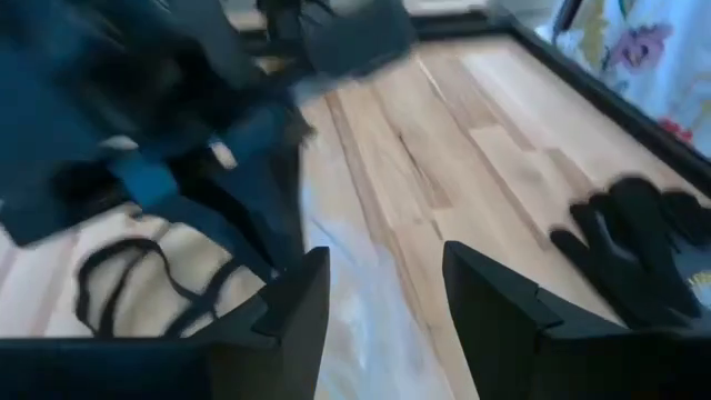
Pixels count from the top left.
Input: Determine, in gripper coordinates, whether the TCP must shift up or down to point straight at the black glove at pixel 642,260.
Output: It's down.
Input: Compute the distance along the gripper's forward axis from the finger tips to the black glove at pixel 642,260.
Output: 155mm from the fingertips.
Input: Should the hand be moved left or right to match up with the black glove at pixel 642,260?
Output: Looks like right.
